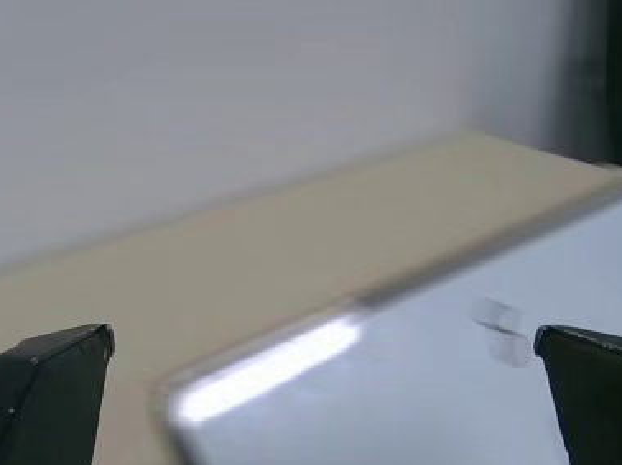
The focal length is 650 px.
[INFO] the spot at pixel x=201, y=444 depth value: 7 in
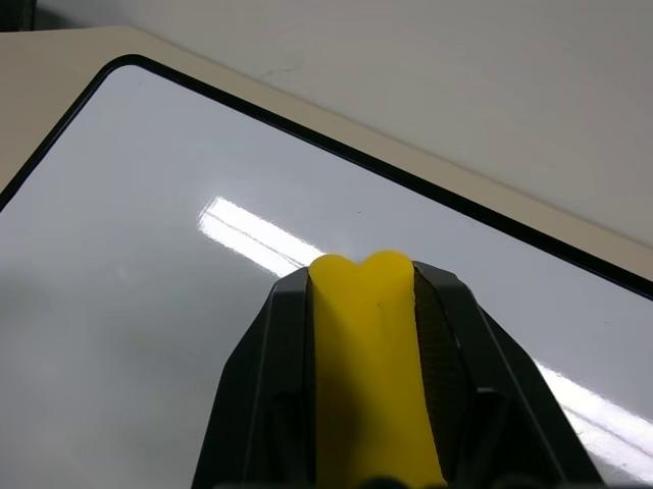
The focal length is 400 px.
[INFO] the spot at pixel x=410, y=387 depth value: 3 in
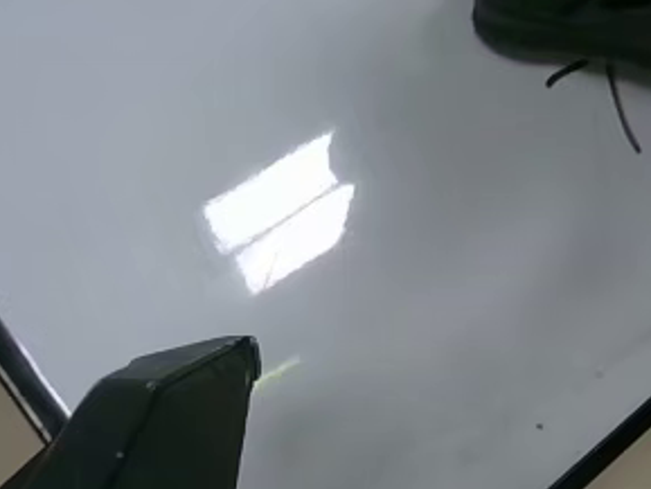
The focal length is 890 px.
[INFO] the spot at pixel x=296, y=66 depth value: 7 in
